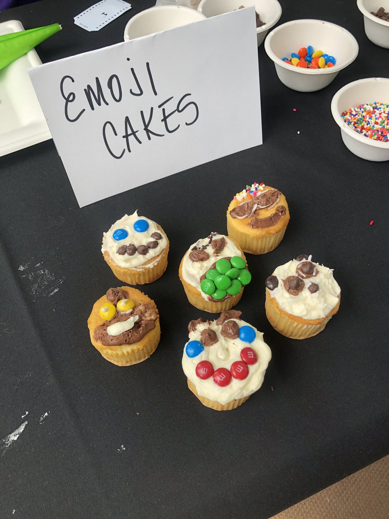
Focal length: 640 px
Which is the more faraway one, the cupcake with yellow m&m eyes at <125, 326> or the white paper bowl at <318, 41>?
white paper bowl
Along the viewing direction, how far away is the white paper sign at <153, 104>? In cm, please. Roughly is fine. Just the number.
60
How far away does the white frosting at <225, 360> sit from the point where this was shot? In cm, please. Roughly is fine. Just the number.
50
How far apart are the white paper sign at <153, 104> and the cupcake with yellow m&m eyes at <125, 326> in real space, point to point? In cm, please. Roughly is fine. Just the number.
22
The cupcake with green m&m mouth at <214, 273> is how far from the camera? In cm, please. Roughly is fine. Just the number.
54
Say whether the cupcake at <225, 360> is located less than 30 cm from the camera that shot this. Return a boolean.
false
